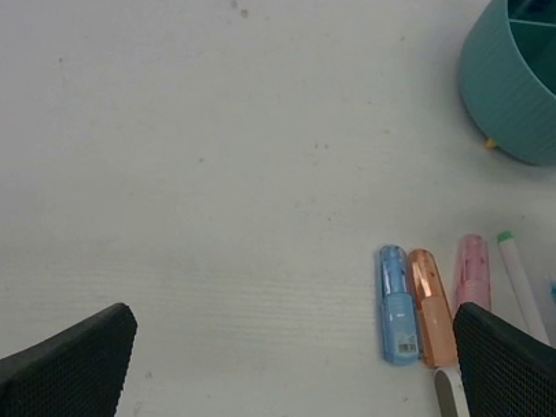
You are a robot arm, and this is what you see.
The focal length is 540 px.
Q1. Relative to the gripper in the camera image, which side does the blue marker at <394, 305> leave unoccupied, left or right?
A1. left

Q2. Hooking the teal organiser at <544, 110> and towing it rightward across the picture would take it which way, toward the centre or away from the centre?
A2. away from the centre

